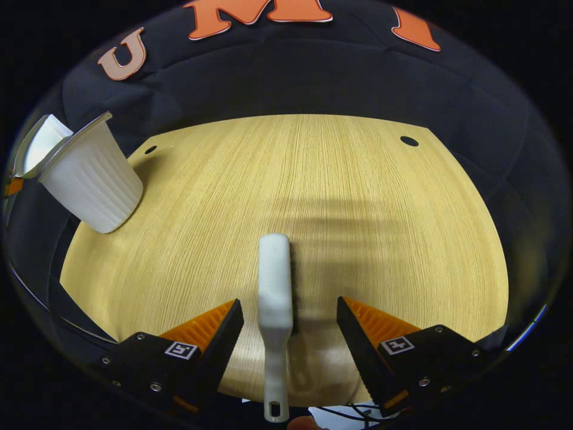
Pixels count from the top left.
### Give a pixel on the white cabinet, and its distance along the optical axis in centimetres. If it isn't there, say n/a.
n/a

### Which lies at the greater depth: the spot at 209,97 or the spot at 307,356?
spot at 209,97

### Locate a broom with one point. If it isn't there, say n/a.
274,298

